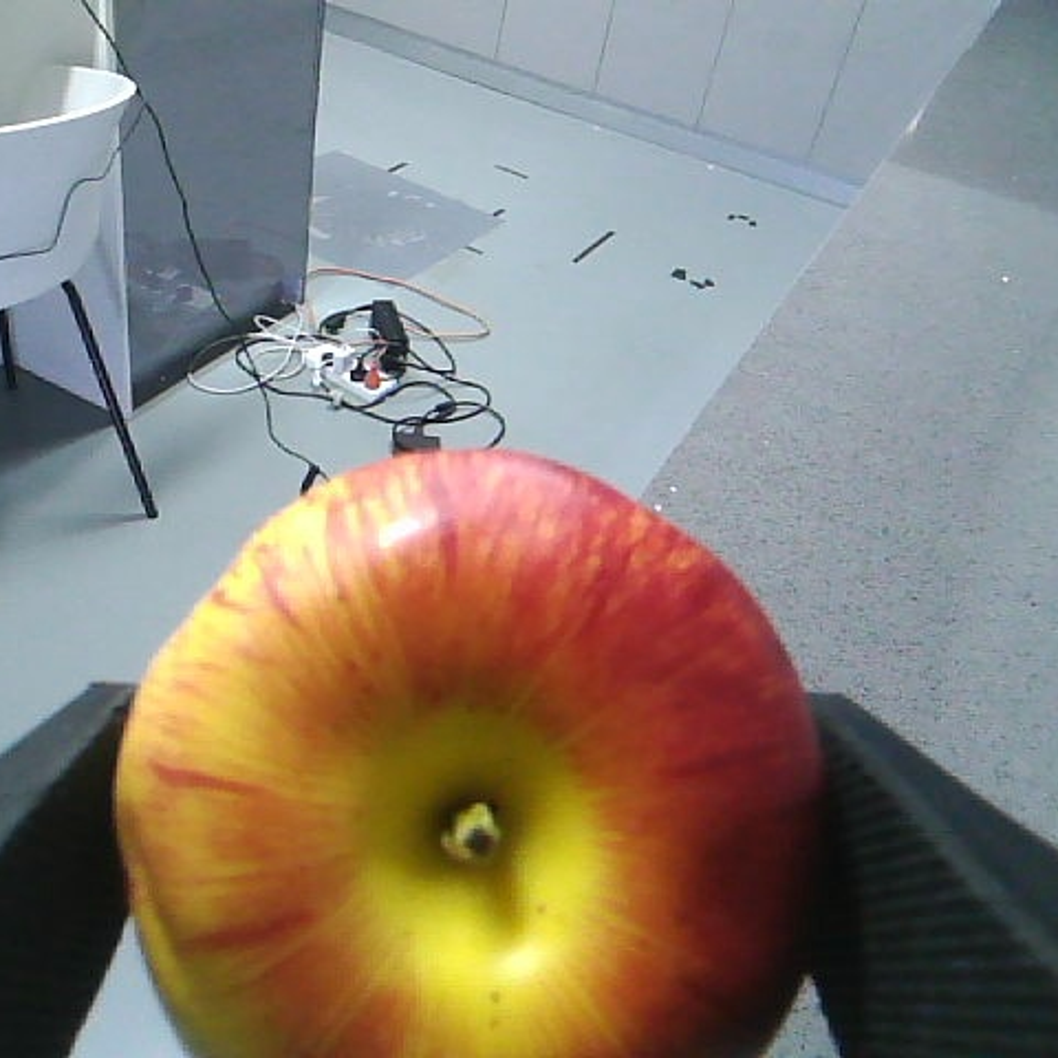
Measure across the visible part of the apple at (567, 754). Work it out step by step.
Real span ≈ 6.5 cm
Opposite edges: (122, 754), (818, 754)
Span in pixels = 818 - 122 = 696 px
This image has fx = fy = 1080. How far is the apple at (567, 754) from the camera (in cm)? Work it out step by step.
Depth = focal length · real span / span in pixels = 1080 · 6.5 / 696 = 10.1 cm
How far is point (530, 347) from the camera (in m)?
2.690
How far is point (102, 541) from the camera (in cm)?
194.3
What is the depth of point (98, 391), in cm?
221.5
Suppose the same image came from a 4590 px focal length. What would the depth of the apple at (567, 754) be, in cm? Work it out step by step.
Depth = focal length · real span / span in pixels = 4590 · 6.5 / 696 = 42.9 cm
